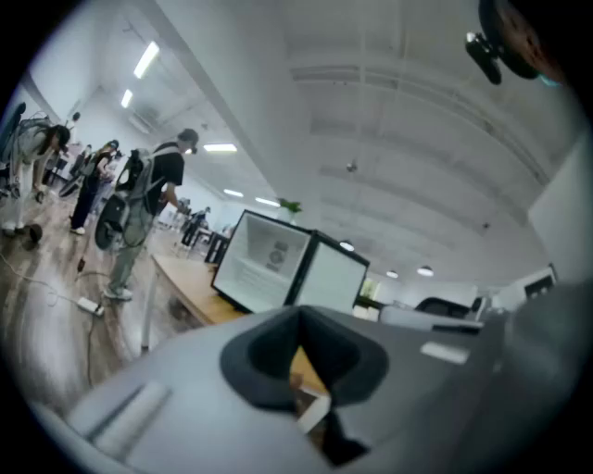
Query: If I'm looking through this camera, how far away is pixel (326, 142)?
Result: around 254 cm
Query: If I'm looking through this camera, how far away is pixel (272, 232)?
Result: around 79 cm
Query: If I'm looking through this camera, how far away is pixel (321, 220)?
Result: around 508 cm
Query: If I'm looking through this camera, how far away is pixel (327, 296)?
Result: around 57 cm
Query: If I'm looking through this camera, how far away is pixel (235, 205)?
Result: around 538 cm
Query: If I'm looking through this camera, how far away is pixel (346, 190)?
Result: around 363 cm
